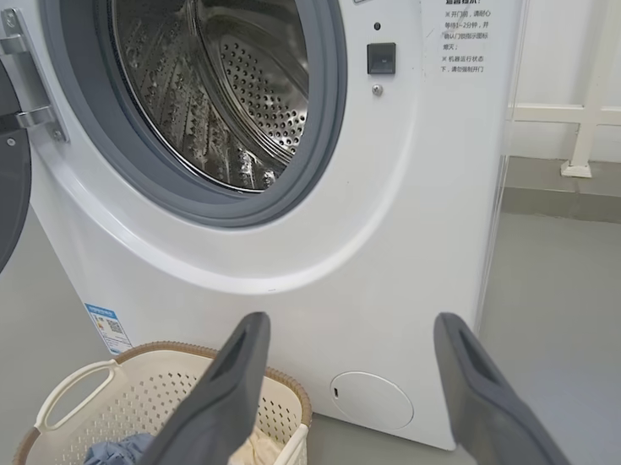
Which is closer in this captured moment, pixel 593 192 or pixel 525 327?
pixel 525 327

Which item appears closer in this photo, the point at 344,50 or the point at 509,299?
the point at 344,50

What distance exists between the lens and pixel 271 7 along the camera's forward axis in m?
0.635

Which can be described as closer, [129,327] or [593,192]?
[129,327]

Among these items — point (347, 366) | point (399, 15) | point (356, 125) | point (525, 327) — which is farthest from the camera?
point (525, 327)

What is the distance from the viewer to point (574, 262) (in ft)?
2.654

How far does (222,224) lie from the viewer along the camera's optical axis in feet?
1.537

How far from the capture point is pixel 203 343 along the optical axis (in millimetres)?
564

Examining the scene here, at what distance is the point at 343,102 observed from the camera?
0.338 meters

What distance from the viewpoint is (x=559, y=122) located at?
0.962 m

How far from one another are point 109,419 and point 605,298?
2.641 feet

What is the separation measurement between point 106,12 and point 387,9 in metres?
0.330

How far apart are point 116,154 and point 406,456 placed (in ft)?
1.619

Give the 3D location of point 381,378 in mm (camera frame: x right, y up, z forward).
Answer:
(78, -162, 451)

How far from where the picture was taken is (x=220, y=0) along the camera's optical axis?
25.09 inches

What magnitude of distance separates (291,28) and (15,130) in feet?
1.293

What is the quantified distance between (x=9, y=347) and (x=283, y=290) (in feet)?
2.074

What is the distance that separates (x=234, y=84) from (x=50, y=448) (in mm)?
542

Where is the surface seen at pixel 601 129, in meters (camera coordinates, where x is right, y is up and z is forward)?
(0.722, 0.258, 0.995)

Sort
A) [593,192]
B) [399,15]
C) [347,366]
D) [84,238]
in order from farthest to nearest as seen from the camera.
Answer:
[593,192]
[84,238]
[347,366]
[399,15]

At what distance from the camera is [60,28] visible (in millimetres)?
418

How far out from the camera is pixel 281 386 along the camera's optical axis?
472mm

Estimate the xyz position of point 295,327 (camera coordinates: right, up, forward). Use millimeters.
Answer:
(-18, -107, 469)
